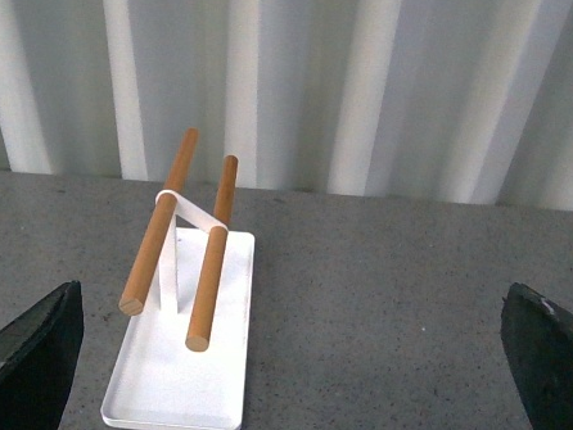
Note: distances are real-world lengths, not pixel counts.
Q1. Between the spot at (x=258, y=26) and the spot at (x=57, y=31), what's the distance? Reply in plain English.
A1. 25 centimeters or so.

Q2. Please give distance of the white tray at (x=184, y=383) from the desktop at (x=409, y=306). Reply in plain English.
A2. 24 centimeters

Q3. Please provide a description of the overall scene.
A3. A white stand with a flat rectangular base and a raised crosspiece holds two brown, wood-coloured rods on a dark grey surface. A pale, pleated curtain hangs behind it. Dark gripper fingers are partly visible at the left and right edges of the view.

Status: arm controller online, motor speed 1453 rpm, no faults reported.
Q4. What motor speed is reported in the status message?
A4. 1453 rpm

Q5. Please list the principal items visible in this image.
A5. White stand, two rods, dark surface, pale curtain, black gripper fingers

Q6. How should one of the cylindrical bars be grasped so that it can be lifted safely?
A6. Close the gripper across the bar's narrow width, near its middle, and lift it gently so that the support beneath is not tipped.

